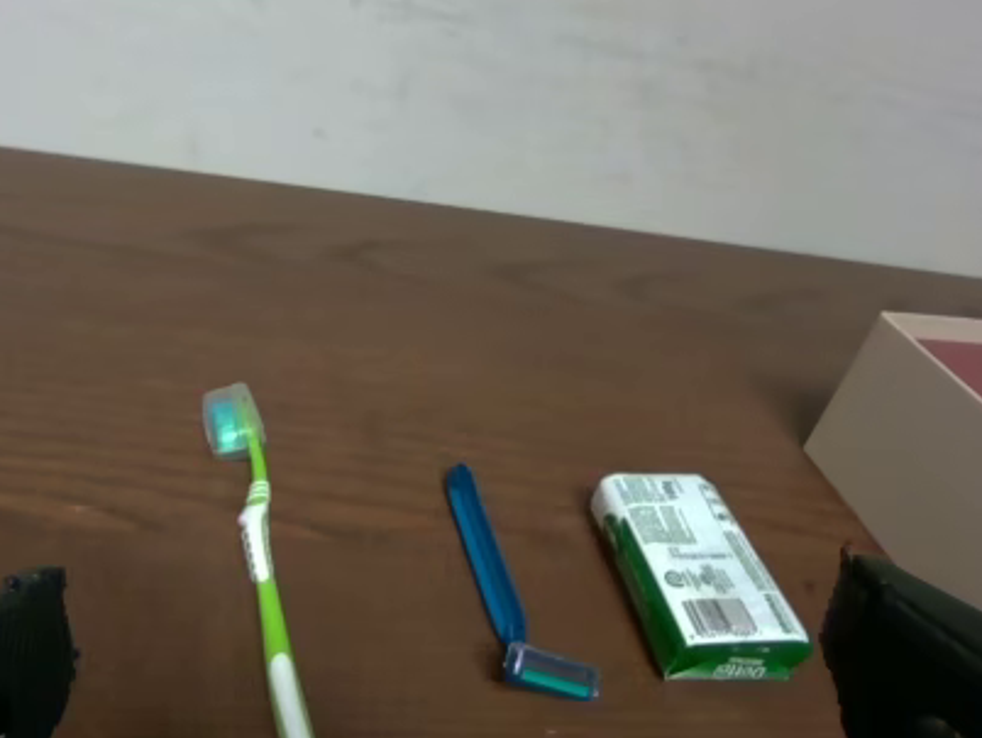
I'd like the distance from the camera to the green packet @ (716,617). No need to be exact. 29 centimetres
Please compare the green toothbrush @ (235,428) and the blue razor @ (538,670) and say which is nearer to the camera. the blue razor
